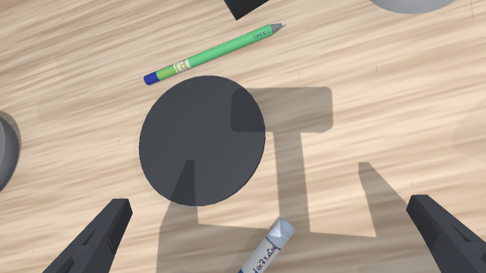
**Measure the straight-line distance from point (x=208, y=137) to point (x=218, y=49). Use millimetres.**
64 mm

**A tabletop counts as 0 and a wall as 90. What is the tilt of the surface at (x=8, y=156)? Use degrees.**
81 deg

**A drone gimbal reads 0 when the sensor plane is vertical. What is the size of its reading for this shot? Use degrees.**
68 deg

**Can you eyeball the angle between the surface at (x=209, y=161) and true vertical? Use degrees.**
90 deg

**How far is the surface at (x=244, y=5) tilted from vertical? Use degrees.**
0 deg

